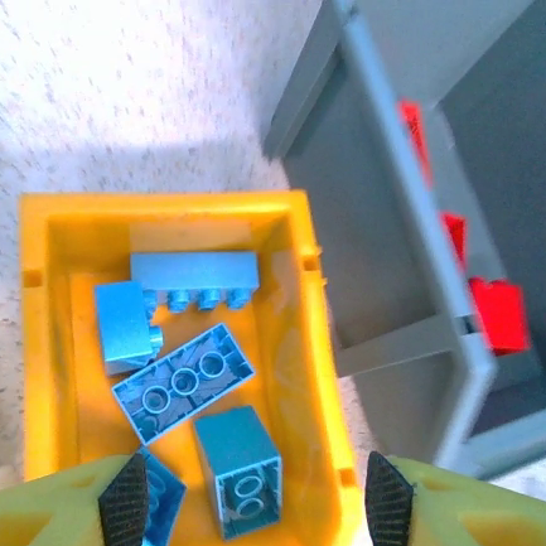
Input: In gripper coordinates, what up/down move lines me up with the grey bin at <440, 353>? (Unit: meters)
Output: 0.033 down
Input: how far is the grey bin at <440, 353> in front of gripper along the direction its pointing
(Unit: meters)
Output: 0.096
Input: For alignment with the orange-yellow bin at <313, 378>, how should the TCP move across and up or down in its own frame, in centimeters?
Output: 2.3 right, 4.8 down
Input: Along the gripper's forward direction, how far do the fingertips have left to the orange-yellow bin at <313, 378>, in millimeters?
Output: 100
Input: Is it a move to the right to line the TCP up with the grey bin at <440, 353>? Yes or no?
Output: yes
